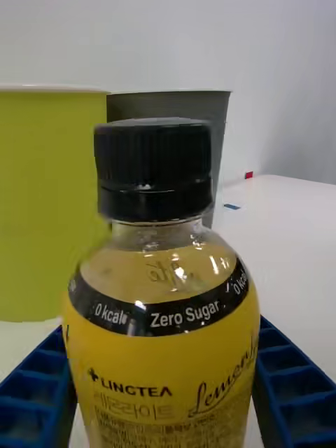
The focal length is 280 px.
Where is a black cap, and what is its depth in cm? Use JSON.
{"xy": [143, 170], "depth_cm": 7.8}
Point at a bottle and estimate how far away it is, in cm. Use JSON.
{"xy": [164, 327], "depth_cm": 7.7}
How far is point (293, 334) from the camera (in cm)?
27.0
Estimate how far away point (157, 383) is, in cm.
7.7
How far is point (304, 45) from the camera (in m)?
0.753
